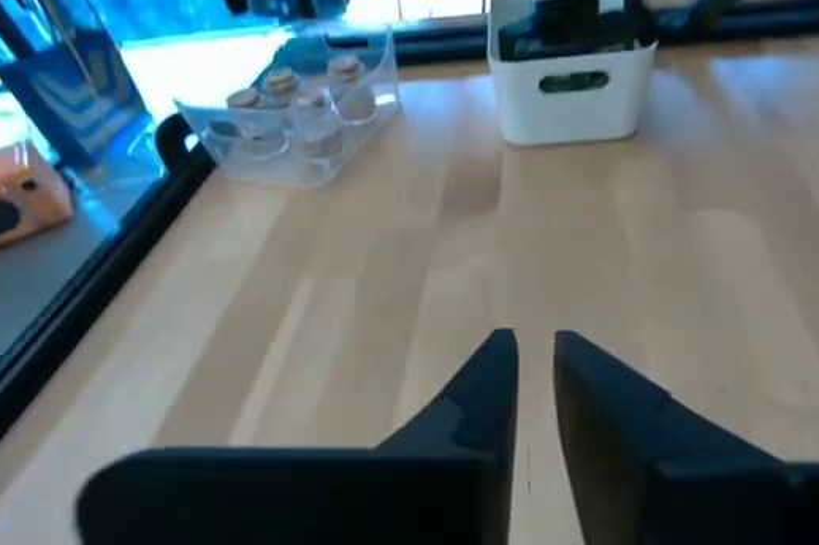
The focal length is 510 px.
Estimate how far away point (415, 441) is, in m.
0.06
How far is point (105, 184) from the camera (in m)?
2.31
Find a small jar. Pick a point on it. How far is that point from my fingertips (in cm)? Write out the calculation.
Where the fingertips would meet: pixel (521, 355), depth ≈ 11.0 cm
Small jar: pixel (347, 70), depth ≈ 49.5 cm
Forward = object depth − fingertip depth = 49.5 − 11.0 = 38.5 cm
Right of the fingertips ≈ -13.2 cm
Down from the fingertips ≈ -20.8 cm
Distance = √(forward² + right² + down²) = √(38.5² + (-13.2)² + (-20.8)²) = 45.7 cm
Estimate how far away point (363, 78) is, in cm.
49.3
